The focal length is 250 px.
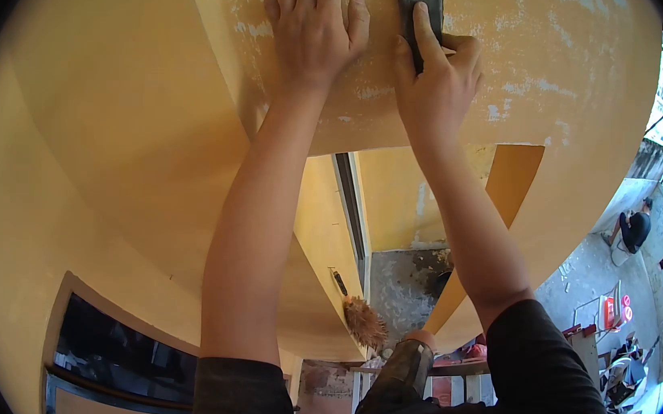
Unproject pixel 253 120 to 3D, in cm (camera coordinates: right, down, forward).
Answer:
(-9.3, -10.4, 27.3)

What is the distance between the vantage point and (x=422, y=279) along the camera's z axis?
2412 mm

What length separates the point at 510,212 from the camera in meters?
0.392

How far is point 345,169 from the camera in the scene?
152.1 cm

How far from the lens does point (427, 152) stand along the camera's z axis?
22.8cm

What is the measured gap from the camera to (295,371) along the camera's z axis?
1.852 meters

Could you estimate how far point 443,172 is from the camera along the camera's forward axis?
227 millimetres

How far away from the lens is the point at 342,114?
0.963ft

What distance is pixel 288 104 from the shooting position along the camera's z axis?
0.720 feet

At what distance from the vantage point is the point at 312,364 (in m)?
2.044
